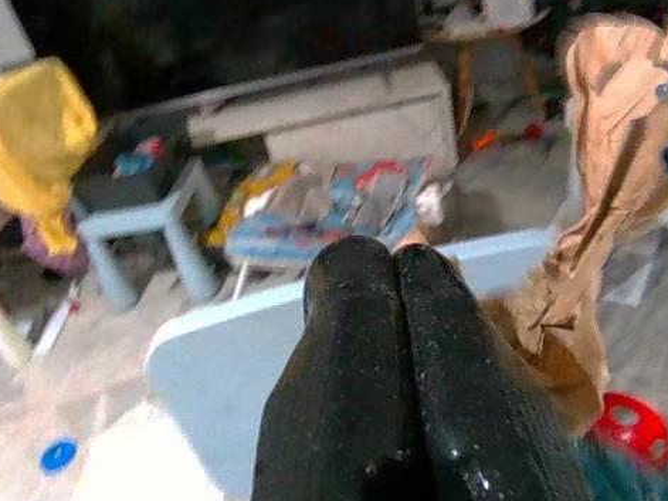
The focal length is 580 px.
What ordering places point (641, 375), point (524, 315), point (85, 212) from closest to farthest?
point (524, 315) < point (641, 375) < point (85, 212)

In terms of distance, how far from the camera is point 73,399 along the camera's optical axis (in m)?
1.273

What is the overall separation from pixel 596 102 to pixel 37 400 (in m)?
1.416

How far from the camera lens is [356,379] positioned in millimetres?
62

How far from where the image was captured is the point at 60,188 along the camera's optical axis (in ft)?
4.279

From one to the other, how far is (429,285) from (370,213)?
1.251 m

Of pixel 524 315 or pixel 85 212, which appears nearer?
pixel 524 315

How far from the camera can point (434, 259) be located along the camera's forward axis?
89mm

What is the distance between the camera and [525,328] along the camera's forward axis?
10.7 cm

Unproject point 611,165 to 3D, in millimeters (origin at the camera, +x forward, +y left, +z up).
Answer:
(115, -57, 17)

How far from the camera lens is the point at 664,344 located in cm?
104.8

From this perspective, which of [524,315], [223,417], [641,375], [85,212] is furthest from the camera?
[85,212]

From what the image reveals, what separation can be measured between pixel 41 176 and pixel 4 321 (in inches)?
14.07

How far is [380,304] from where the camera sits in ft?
0.240

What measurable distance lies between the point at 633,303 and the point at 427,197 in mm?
469

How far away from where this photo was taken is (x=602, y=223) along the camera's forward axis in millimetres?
115

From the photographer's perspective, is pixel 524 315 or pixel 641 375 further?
pixel 641 375

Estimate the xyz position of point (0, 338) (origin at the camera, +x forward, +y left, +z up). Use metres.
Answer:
(1.351, 0.769, -0.201)

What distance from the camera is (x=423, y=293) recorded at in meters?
0.076

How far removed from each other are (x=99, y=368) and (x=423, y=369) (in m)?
1.401

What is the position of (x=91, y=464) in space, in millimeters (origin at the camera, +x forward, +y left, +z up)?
(1128, 463, -407)
